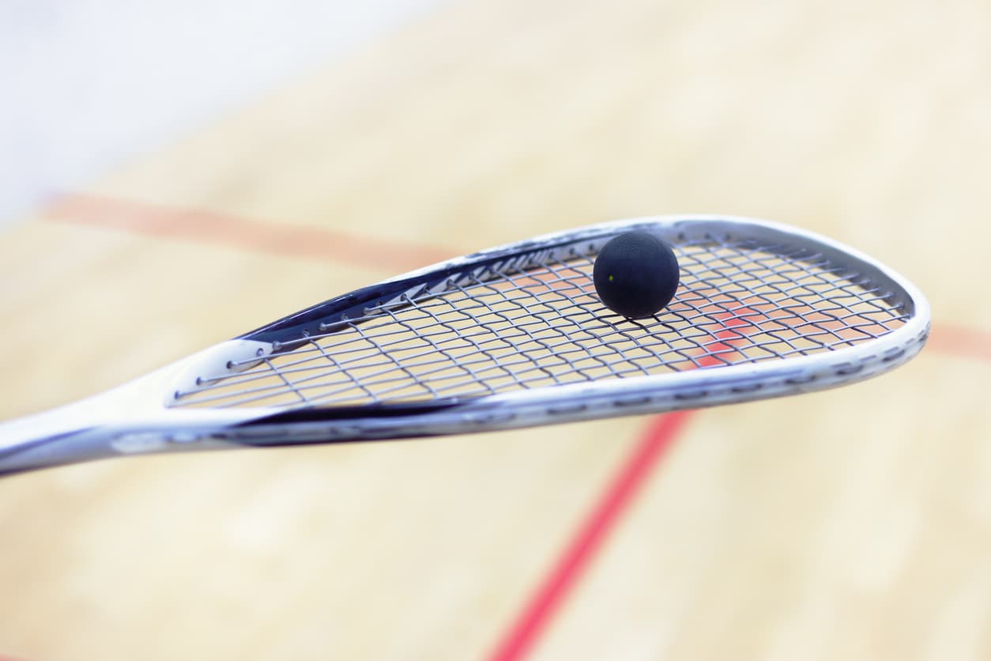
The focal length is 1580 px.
Input: Give your best guess for how wide the black squash ball at column 635, row 274 is. Use a full sentence.
Output: A gripper closing on the black squash ball at column 635, row 274 needs an opening of about 3.9 cm.
